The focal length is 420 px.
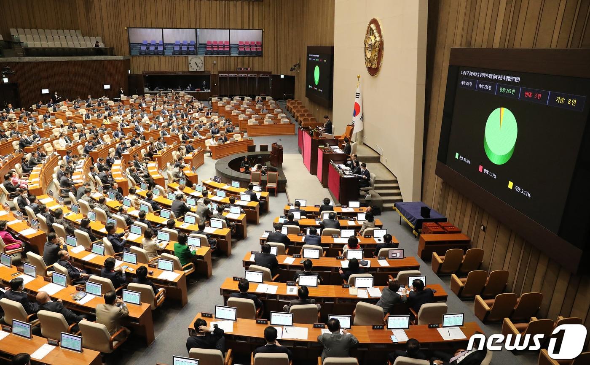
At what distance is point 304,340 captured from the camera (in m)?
5.63

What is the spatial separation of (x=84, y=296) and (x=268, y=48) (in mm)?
29522

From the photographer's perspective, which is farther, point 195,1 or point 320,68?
point 195,1

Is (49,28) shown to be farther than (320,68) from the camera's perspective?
Yes

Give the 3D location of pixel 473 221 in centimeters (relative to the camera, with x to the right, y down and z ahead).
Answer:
(408, 88, 947)

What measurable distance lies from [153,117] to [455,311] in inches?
811

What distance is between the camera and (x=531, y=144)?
717 cm

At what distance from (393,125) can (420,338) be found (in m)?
8.80

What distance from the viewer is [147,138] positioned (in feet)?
65.5

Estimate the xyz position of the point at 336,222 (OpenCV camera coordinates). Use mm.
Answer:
(970, 935, 9812)

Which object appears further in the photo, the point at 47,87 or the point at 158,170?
the point at 47,87

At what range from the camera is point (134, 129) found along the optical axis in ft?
66.5

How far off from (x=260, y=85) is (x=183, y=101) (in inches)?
299

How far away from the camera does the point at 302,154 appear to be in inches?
709

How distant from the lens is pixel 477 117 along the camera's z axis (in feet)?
29.0

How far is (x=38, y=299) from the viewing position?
235 inches

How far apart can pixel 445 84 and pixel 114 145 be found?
45.2 ft

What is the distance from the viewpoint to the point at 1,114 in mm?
20609

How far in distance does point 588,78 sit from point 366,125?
34.4 feet

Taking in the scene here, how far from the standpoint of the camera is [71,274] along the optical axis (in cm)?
708

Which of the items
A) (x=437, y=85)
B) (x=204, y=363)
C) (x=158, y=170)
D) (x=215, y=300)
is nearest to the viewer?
(x=204, y=363)

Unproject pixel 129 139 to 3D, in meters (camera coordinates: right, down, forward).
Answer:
(-7.47, -1.96, 18.77)

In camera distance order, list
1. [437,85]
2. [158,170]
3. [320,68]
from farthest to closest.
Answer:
[320,68] → [158,170] → [437,85]
